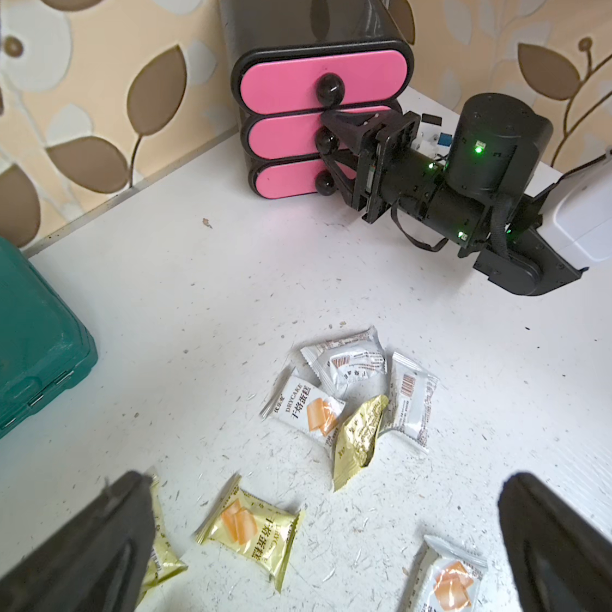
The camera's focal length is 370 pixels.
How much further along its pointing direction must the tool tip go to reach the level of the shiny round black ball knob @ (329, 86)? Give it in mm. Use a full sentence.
The fingertips would come level with the shiny round black ball knob @ (329, 86) after a forward move of 366mm.

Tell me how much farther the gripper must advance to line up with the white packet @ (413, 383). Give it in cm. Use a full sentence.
Looking down the gripper's axis, the fingertips are behind the white packet @ (413, 383) by 22.0cm.

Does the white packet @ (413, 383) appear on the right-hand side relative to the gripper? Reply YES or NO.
YES

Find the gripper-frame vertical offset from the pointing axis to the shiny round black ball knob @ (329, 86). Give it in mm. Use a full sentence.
The up/down offset of the shiny round black ball knob @ (329, 86) from the tool axis, in the end effector's frame, is 88mm up.

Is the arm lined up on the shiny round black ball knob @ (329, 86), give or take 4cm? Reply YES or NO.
NO

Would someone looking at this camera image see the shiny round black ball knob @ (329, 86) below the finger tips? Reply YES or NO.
NO.

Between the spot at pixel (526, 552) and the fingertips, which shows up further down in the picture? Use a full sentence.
In the picture, the spot at pixel (526, 552) appears further down.

